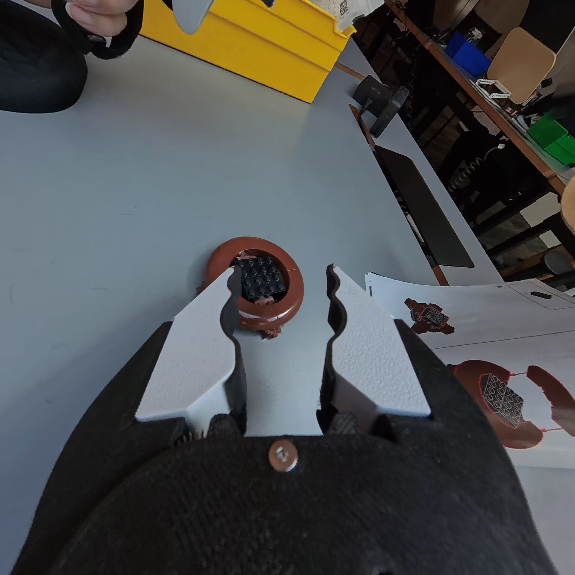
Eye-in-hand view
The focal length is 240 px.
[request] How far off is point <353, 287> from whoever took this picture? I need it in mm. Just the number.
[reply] 112
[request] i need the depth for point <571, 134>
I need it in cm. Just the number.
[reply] 138.2
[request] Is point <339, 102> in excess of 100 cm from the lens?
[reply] No
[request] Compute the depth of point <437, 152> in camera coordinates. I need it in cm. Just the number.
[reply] 298.8
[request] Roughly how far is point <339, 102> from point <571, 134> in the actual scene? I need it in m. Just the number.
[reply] 1.860
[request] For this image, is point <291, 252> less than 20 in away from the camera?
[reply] Yes
